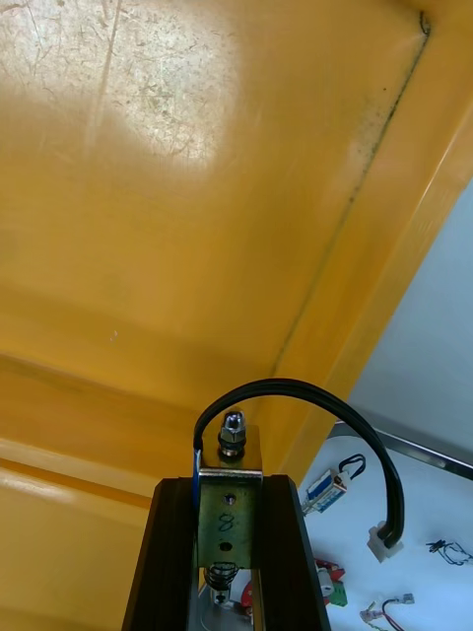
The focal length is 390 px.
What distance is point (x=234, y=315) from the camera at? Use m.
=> 0.254 meters.
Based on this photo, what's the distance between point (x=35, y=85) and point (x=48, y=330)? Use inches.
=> 5.7 inches.
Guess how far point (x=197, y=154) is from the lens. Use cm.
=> 21.8 centimeters.
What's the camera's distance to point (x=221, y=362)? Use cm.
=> 26.6 centimeters.
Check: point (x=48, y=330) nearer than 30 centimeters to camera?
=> Yep.
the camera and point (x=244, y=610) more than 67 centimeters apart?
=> Nope.
